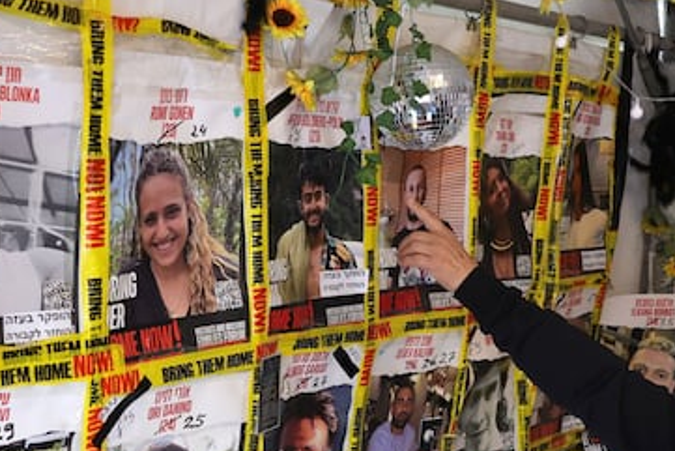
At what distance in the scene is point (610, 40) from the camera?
2.36 m

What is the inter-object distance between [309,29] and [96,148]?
516mm

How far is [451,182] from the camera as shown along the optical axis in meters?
1.97

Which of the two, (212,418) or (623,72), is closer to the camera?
(212,418)

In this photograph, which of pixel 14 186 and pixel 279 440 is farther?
pixel 279 440

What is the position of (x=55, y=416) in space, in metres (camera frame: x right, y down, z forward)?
(-0.42, 0.28, 1.29)

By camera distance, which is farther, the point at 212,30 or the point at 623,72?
the point at 623,72

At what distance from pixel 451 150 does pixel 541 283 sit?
1.63ft

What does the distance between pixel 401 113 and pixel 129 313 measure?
2.01ft

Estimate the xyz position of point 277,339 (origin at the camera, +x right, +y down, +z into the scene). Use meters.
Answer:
(-0.11, 0.21, 1.61)

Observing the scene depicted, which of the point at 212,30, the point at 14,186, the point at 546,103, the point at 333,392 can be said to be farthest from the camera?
the point at 546,103

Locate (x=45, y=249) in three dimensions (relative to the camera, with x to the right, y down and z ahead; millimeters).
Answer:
(-418, 35, 1268)

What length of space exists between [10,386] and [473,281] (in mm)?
814

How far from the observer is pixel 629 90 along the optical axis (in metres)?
2.36

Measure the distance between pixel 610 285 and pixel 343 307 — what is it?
1140 mm

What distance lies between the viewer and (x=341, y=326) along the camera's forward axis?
1741 mm

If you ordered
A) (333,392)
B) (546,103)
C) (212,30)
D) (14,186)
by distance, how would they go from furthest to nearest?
1. (546,103)
2. (333,392)
3. (212,30)
4. (14,186)

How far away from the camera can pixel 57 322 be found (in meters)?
1.28

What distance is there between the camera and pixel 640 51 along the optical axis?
255cm

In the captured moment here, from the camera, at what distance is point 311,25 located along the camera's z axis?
1.65 m

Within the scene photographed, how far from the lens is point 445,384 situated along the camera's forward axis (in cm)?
204

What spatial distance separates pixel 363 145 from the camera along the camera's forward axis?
5.72 feet

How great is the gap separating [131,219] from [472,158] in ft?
2.91
